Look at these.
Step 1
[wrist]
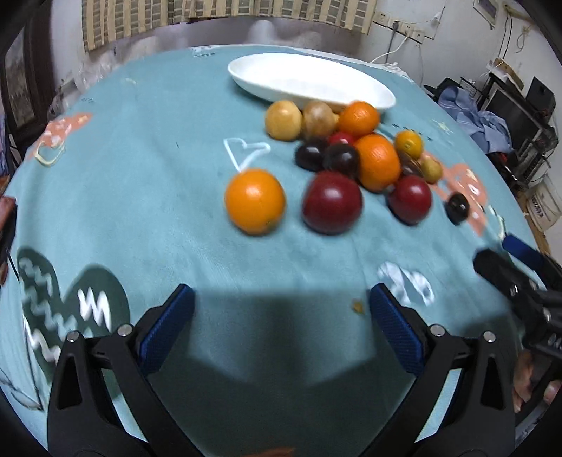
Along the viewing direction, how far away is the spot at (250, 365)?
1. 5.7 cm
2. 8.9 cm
2
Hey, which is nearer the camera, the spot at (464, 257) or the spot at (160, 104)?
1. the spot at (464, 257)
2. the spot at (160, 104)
1
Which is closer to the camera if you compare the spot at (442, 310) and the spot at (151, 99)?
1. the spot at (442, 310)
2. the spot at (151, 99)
1
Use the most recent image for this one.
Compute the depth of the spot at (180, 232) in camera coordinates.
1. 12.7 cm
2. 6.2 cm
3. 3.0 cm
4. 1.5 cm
1
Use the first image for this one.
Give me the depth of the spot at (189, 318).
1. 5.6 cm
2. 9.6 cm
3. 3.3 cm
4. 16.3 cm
2
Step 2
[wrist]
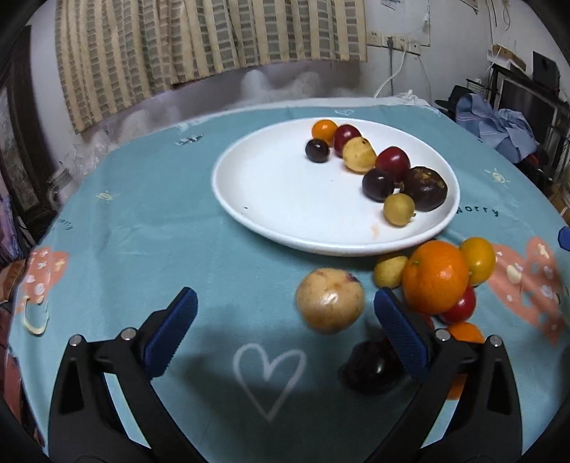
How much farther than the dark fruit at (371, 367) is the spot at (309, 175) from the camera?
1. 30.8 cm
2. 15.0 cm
2
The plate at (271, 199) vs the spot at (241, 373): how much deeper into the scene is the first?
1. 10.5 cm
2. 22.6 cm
1
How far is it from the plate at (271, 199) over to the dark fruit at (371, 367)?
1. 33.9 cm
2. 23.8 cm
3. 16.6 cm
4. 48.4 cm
3
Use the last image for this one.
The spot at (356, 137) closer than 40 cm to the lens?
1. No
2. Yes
2
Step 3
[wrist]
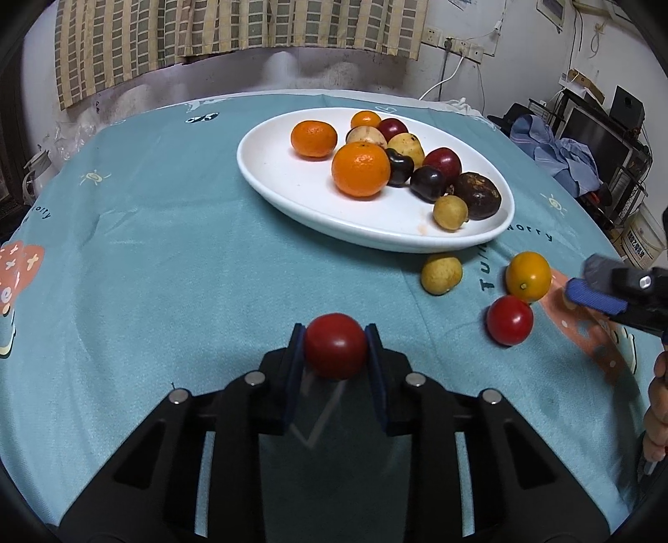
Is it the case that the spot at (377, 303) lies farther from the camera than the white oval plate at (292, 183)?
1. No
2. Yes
1
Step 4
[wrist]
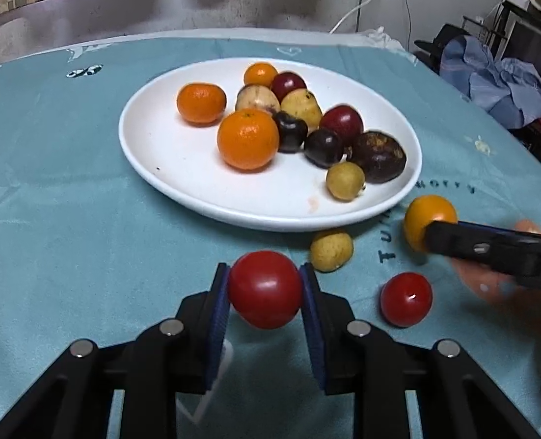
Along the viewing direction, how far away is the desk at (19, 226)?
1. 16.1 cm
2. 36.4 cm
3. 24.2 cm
1
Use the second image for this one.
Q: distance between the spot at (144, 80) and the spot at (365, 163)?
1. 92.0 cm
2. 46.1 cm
1
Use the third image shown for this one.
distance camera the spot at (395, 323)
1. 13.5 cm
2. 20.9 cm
1
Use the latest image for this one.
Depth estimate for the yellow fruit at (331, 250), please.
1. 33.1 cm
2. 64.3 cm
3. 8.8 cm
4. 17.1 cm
4
